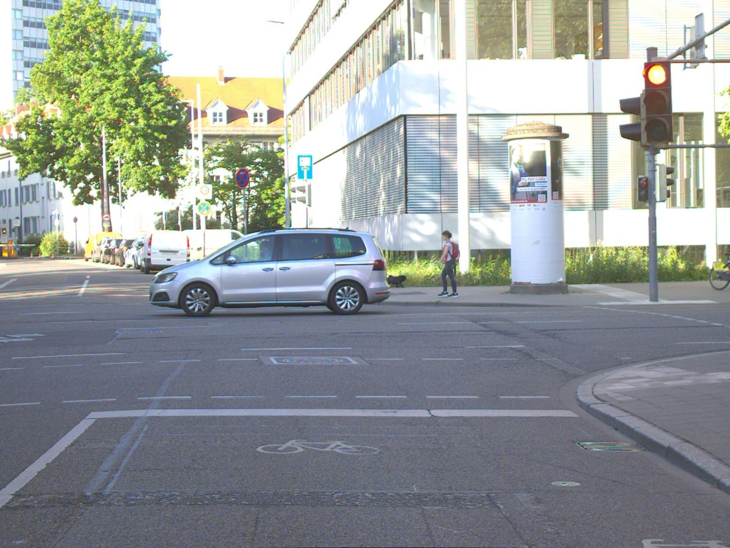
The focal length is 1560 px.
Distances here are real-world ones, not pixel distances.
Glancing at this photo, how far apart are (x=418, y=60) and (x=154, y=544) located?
42151 millimetres

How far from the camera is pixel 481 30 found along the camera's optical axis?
45.5 m

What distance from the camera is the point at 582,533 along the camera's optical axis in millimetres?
8380

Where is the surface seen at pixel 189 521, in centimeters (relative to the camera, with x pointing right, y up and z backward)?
(-96, -135, -858)

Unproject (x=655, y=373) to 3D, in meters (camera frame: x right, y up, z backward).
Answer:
(3.22, -1.10, -17.31)

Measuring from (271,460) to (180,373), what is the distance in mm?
6495

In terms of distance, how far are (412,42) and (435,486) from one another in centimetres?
4265

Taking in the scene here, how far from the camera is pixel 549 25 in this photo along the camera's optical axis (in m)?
49.9

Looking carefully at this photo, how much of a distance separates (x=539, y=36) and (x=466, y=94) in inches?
250

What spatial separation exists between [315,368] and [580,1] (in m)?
39.0

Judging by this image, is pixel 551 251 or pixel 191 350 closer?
pixel 191 350

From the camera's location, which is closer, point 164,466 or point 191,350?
point 164,466

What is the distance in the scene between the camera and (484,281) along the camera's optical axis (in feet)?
139

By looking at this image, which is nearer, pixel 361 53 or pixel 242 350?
pixel 242 350

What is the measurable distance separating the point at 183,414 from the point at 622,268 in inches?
1191

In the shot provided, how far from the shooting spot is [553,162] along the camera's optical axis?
38.5m

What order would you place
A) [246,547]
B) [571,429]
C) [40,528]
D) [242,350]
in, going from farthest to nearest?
[242,350] > [571,429] > [40,528] > [246,547]

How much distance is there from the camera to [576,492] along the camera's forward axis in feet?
32.0

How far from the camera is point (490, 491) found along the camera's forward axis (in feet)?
32.1

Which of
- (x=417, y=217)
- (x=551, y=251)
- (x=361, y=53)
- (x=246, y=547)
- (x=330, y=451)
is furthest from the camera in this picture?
(x=361, y=53)

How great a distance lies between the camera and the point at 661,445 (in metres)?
11.9

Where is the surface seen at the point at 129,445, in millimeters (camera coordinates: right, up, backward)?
(-1751, -1266, -11662)

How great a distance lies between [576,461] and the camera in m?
11.2
